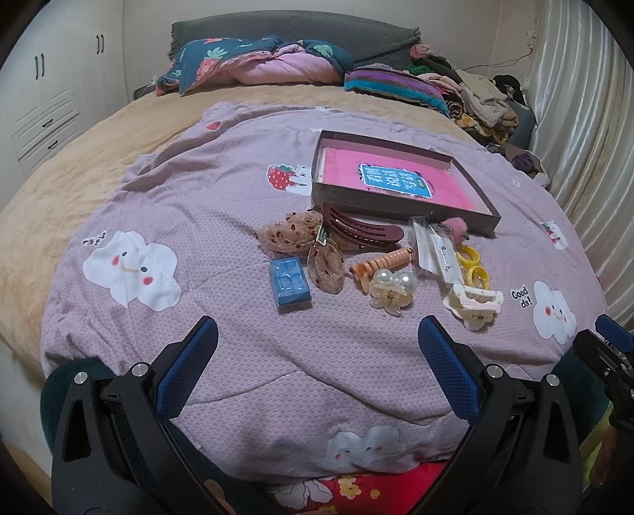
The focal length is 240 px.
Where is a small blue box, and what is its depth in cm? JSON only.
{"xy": [289, 285], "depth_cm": 21.3}
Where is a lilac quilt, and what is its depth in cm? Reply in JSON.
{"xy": [331, 388], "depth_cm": 17.4}
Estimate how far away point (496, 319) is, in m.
0.226
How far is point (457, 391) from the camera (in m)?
0.065
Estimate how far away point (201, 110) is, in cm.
69.3
